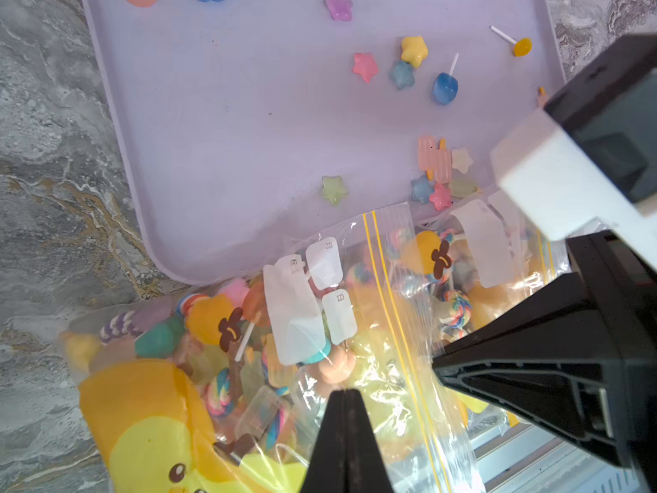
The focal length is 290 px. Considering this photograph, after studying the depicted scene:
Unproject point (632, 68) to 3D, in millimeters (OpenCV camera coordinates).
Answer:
(67, -37, 58)

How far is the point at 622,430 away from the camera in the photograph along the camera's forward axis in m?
0.103

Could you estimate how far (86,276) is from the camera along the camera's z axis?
0.183 m

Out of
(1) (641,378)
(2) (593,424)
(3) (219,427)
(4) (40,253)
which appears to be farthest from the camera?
(4) (40,253)

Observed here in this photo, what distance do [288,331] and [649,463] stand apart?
154 millimetres

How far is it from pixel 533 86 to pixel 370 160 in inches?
7.59

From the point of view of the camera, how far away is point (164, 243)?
0.620 ft

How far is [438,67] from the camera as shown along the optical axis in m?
0.241

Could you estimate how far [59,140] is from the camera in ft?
0.596

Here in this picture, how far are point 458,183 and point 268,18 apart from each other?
0.191 meters

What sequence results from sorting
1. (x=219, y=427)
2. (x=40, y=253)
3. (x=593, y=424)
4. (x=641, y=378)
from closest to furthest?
(x=641, y=378) → (x=593, y=424) → (x=219, y=427) → (x=40, y=253)

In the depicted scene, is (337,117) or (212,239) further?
(337,117)

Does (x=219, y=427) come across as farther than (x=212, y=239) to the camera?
No

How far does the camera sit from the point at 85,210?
0.183m

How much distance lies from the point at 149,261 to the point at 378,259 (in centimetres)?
14.4

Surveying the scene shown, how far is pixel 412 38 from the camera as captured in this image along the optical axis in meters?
0.226

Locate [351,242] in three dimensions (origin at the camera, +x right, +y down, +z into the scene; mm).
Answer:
(14, -3, 166)

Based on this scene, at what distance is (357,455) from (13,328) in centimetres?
21.3

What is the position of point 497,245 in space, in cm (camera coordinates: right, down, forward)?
(11.3, -0.1, 18.4)

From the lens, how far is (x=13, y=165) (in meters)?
0.176

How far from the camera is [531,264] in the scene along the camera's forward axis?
0.197 metres

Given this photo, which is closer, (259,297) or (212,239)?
(259,297)

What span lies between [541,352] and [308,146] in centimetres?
18.1
